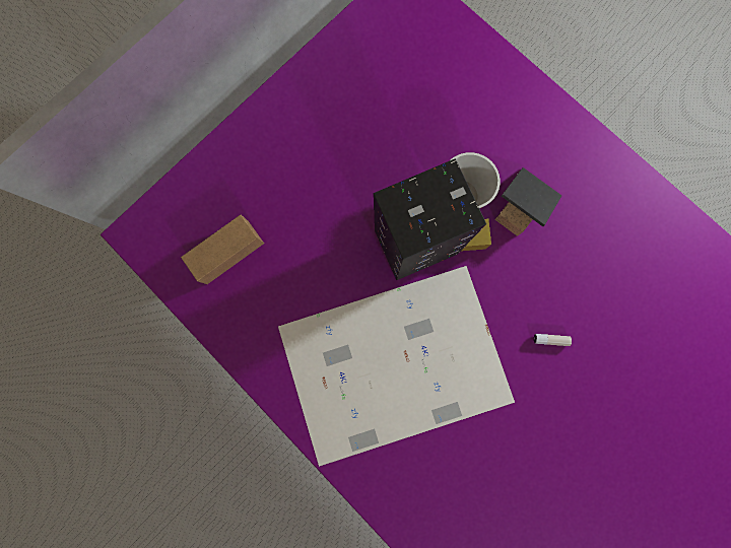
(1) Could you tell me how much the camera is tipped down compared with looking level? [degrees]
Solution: 82
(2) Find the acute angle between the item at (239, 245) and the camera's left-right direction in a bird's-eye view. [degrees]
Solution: 36
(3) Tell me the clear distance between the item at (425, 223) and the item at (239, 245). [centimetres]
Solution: 17.0
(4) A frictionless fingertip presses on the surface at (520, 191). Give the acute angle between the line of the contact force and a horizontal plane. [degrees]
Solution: 57
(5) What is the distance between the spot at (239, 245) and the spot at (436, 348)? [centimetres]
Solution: 32.5
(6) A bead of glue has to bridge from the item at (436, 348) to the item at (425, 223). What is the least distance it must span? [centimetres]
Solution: 1.1
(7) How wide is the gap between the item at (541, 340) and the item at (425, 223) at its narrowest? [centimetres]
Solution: 16.1
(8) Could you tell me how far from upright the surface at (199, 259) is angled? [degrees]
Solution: 90
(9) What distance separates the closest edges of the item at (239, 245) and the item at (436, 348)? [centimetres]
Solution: 11.6
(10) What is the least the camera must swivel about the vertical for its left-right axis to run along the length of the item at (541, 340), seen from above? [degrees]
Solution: 5
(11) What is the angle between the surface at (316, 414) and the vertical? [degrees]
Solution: 90
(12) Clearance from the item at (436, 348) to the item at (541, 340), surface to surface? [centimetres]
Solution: 5.5
